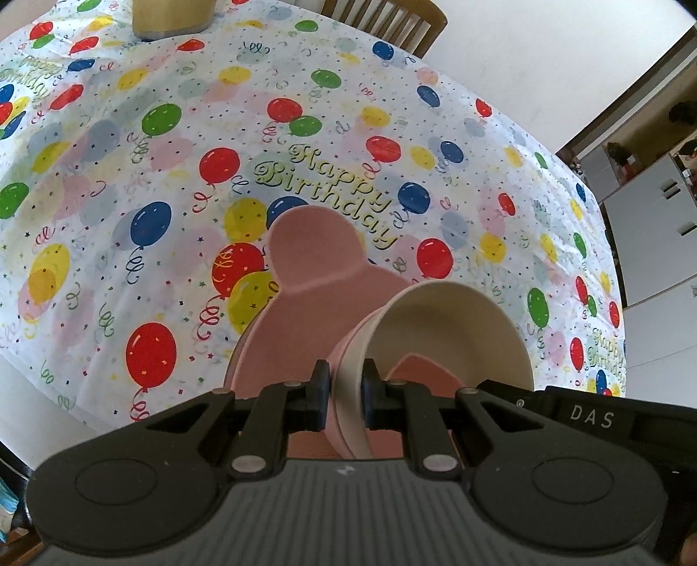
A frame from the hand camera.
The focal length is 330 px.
Question: By how much does the camera's distance to the pink bear-eared plate at (314, 270) exceed its distance to the cream bowl at (458, 331)? (Unit: centimetres)
Answer: 4.1 cm.

Question: By how much does the camera's distance to pixel (197, 244) exceed its distance to pixel (610, 419)? (Unit: centimetres)
Answer: 16.5 cm.

Question: By how much does the camera's distance to pixel (280, 131) exceed its distance to pixel (191, 396)? (Unit: centimetres)
Answer: 11.3 cm.

Question: By how much does the camera's distance to pixel (581, 361) exceed its distance to the counter at (174, 174)? (Unit: centimetres)
Answer: 10.4 cm.

Question: Which has the larger depth value, pixel (407, 39) or pixel (357, 423)?
Answer: Pixel (407, 39).

Question: How far would I have to move to get from pixel (581, 361) to pixel (610, 419) in a straight line? (Unit: centimetres)
Answer: 37.1 cm.

Question: Not the pixel distance, the real one: how far is the cream bowl at (458, 331) from the counter at (174, 174)? (Unit: centimetres)
Answer: 27.7 cm.

